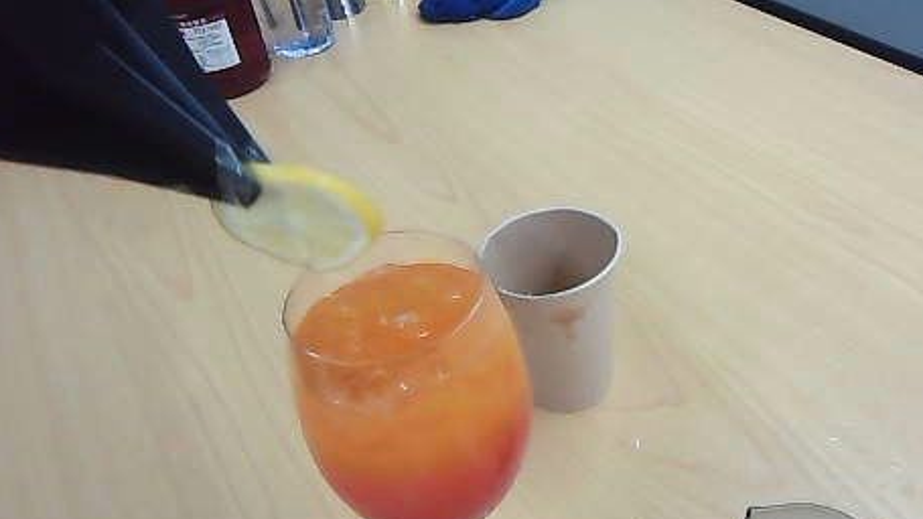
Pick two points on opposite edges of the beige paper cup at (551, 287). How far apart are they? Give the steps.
True size ≈ 10.9 cm
Edge pixels: (551, 209), (551, 408)
Size in pixels = 408 - 209 = 199 px
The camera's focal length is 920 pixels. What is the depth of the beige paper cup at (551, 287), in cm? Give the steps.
Distance = focal length · true size / size in pixels = 920 · 10.9 / 199 = 50.4 cm
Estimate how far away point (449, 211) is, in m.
0.680
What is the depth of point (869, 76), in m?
0.761
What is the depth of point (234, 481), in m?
0.498
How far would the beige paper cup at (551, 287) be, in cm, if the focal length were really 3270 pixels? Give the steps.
Distance = focal length · true size / size in pixels = 3270 · 10.9 / 199 = 179.1 cm
